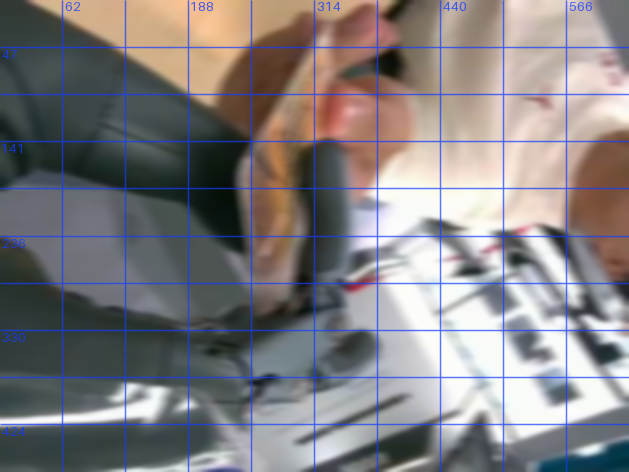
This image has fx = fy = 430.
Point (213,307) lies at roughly 105 centimeters from the camera.
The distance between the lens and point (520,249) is 168 centimeters.
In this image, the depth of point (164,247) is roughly 108 centimeters.
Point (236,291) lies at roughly 112 centimeters from the camera.
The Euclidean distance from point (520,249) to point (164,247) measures 133 centimeters.
